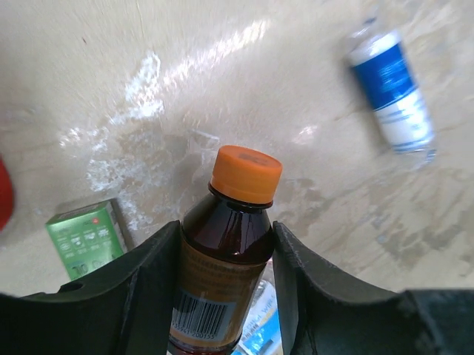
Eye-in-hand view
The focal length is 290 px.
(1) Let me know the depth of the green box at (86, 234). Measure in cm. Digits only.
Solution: 17
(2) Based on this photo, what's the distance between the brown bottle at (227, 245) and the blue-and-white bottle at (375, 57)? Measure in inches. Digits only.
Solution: 6
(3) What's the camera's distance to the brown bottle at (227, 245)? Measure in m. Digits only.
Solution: 0.12
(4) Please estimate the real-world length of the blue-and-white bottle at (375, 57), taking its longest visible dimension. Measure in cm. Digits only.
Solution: 10
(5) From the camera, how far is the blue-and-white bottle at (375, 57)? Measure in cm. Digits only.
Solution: 18
